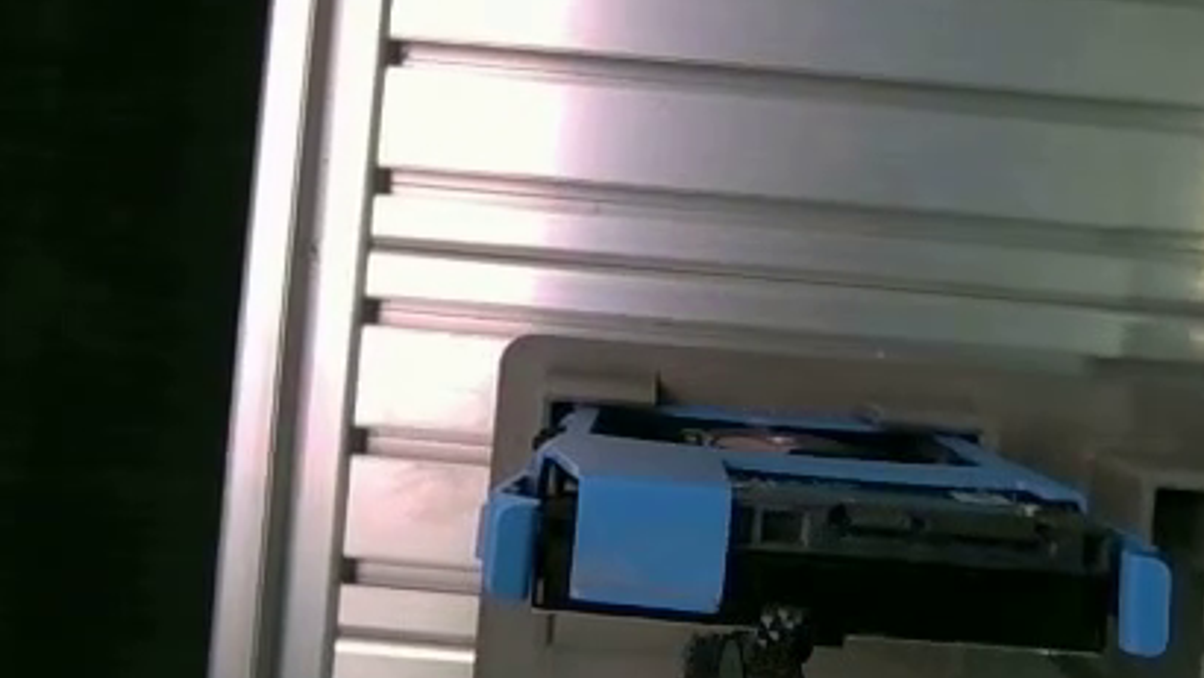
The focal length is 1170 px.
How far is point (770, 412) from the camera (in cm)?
34.3
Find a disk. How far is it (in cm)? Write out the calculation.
Location: (823, 544)
Endpoints: (492, 497), (1168, 560)
Size in pixels = sqrt((1168 - 492)^2 + (560 - 497)^2) = 679 px
True size ≈ 11.4 cm
Distance from the camera = focal length * true size / size in pixels = 1170 * 11.4 / 679 = 19.6 cm
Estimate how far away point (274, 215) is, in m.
0.356
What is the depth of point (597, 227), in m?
0.359
